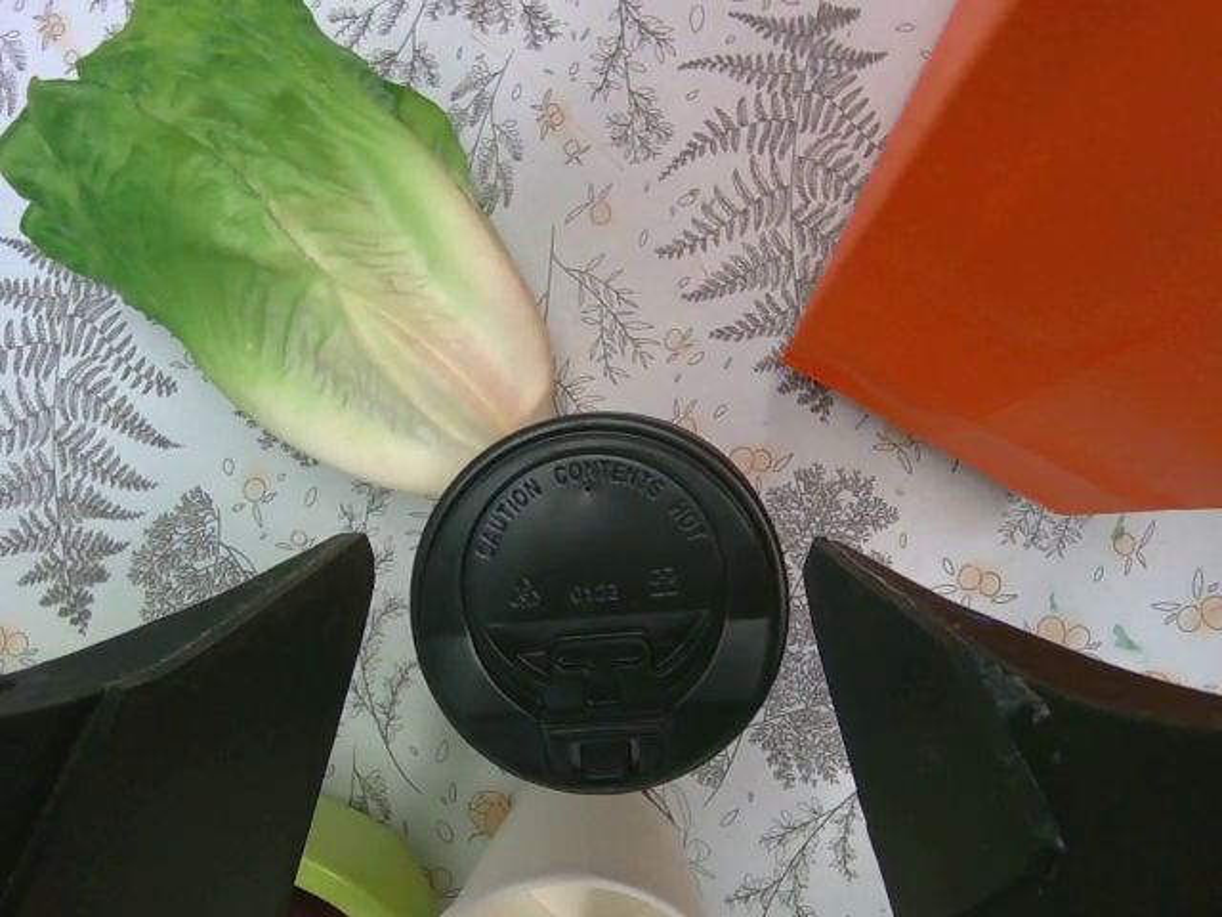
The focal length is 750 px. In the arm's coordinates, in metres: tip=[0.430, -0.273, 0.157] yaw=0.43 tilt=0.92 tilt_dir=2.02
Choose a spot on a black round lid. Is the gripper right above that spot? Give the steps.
Black round lid: pixel (600, 593)
Spot straight below the gripper: (593, 548)
Gap right in the picture ≈ 0.002 m
Gap up in the picture ≈ -0.010 m
Picture right, in the arm's axes = (cos(yaw), sin(yaw)) = (cos(0.43), sin(0.43)) = (0.909, 0.417)
Picture up, in the arm's axes = (-sin(yaw), cos(yaw)) = (-0.417, 0.909)
Move = gap right * picture right + gap up * picture up = 0.002 * (0.909, 0.417) + (-0.010) * (-0.417, 0.909) = (0.006, -0.008) m
Target = tip + move = (0.430, -0.273) + (0.006, -0.008) = (0.436, -0.281) m
Distance to move = sqrt(0.006^2 + (-0.008)^2) = 0.010 m
Lined up (within 0.02 m)? 0.010 < 0.02, so yes
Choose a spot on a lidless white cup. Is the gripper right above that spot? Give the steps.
Lidless white cup: pixel (569, 854)
Spot straight below the gripper: (593, 548)
Gap right in the picture ≈ -0.006 m
Gap up in the picture ≈ -0.079 m
Picture right, in the arm's axes = (cos(yaw), sin(yaw)) = (cos(0.43), sin(0.43)) = (0.909, 0.417)
Picture up, in the arm's axes = (-sin(yaw), cos(yaw)) = (-0.417, 0.909)
Move = gap right * picture right + gap up * picture up = -0.006 * (0.909, 0.417) + (-0.079) * (-0.417, 0.909) = (0.027, -0.074) m
Target = tip + move = (0.430, -0.273) + (0.027, -0.074) = (0.457, -0.347) m
Distance to move = sqrt(0.027^2 + (-0.074)^2) = 0.079 m
Lined up (within 0.02 m)? 0.079 >= 0.02, so no
